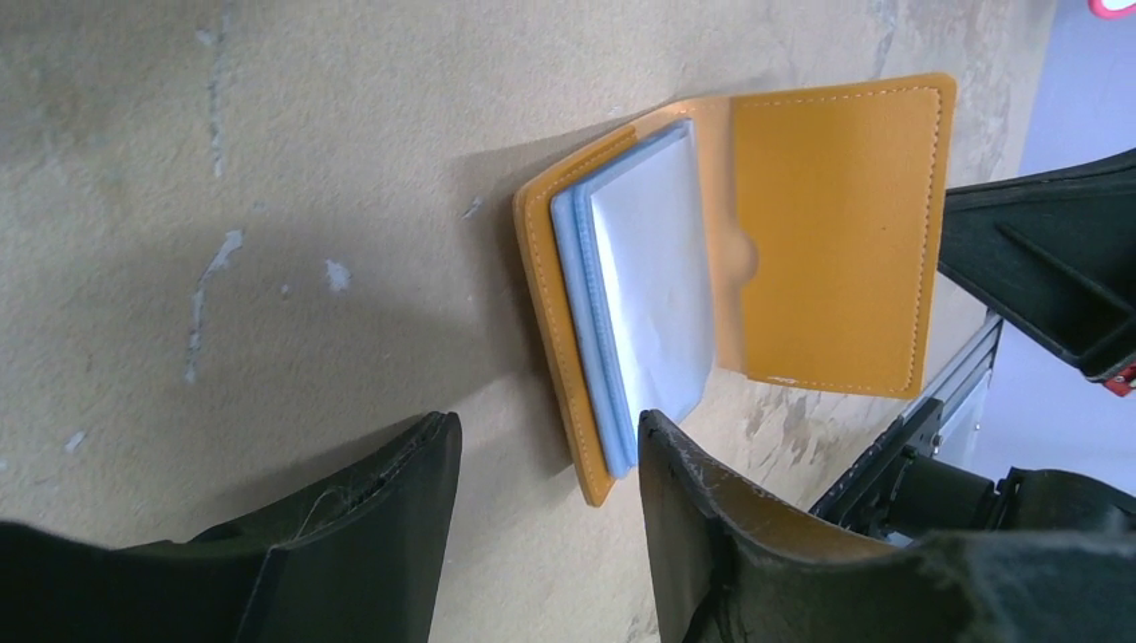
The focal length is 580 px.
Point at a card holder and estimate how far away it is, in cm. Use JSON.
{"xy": [821, 160], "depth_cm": 17.4}
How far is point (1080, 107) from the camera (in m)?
0.510
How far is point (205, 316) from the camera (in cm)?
10.9
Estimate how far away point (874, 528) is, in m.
0.421
